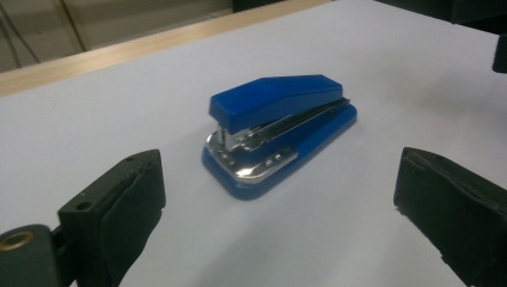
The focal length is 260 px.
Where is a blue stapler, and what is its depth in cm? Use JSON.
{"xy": [280, 115], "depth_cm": 16.5}
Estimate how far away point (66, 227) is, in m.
0.057
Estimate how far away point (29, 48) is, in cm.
104.4
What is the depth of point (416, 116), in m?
0.238
